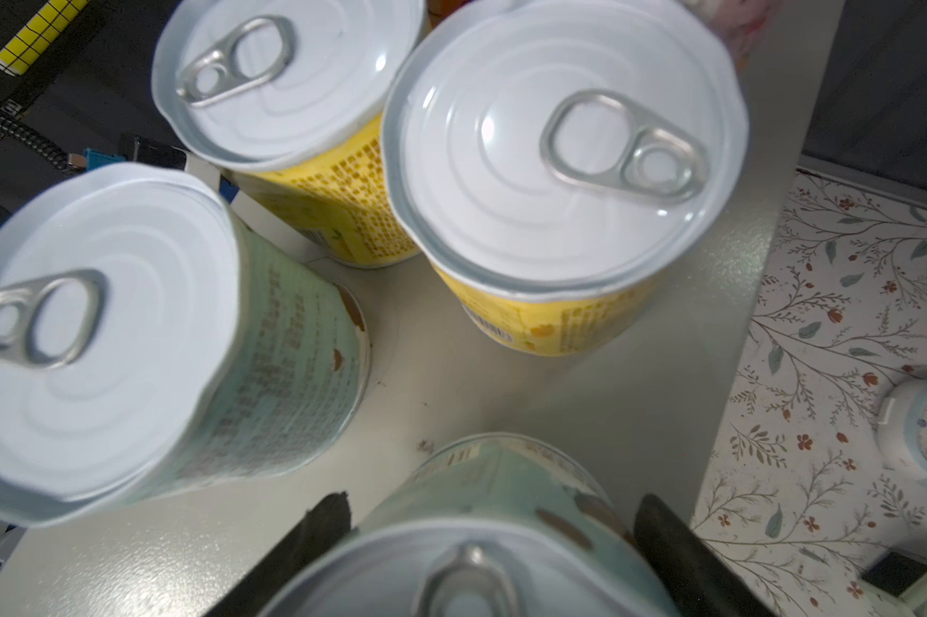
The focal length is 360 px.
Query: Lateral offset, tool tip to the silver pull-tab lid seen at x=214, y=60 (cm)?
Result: From here, 7.4 cm left.
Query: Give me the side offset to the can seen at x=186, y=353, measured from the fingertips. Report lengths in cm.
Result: Something like 6.4 cm left.
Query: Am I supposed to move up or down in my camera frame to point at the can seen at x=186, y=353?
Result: Up, in the image.
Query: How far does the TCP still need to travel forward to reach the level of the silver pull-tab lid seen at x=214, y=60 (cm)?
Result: The silver pull-tab lid seen at x=214, y=60: 5.5 cm.
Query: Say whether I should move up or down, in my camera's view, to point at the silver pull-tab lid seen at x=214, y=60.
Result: Go up to aim at the silver pull-tab lid seen at x=214, y=60.
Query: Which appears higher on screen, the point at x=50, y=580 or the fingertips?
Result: The fingertips are higher in the 2D image.
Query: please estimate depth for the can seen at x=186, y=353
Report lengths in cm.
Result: That's 7.6 cm.
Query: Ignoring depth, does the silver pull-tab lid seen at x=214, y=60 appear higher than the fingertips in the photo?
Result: Yes.
